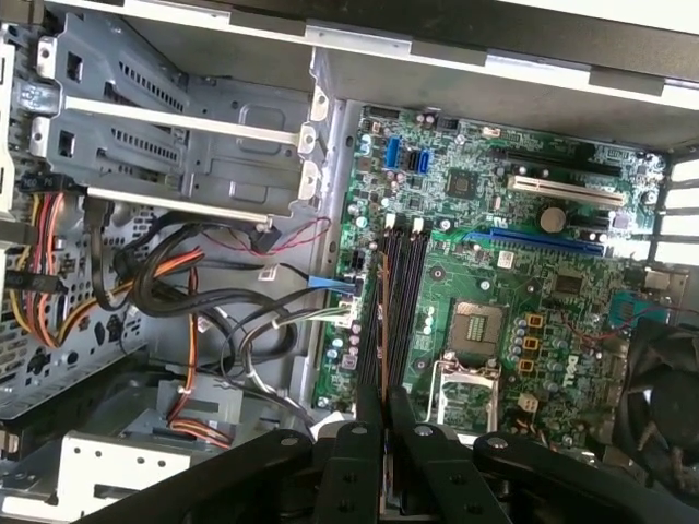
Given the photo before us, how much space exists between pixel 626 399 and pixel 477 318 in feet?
0.370

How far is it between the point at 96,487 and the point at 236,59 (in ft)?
0.838

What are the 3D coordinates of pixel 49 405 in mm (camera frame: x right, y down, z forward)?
(-163, 75, 231)

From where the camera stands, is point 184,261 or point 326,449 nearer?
point 326,449

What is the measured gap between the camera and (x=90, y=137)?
0.219 metres

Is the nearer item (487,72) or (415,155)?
(487,72)

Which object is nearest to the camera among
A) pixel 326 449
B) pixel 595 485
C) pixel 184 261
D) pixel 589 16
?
pixel 595 485

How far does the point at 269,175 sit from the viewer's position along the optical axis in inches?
13.70

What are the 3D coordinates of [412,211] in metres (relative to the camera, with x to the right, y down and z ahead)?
(0.048, -0.043, 0.334)

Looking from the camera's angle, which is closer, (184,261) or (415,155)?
(184,261)

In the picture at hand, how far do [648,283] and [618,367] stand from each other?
0.236ft

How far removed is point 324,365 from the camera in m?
0.346

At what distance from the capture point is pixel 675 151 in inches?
12.77

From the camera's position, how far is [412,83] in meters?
0.277

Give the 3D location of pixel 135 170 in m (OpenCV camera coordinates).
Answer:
(-0.137, -0.061, 0.274)

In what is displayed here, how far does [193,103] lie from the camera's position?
33.6 cm

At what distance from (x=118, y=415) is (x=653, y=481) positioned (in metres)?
0.349

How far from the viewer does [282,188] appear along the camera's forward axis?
1.145ft

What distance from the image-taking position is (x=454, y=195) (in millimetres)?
333

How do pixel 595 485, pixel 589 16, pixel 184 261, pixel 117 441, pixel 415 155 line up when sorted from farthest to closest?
1. pixel 415 155
2. pixel 184 261
3. pixel 117 441
4. pixel 589 16
5. pixel 595 485

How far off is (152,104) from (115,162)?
0.052 m

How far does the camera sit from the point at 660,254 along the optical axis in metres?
0.330

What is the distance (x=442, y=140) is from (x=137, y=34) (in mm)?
215
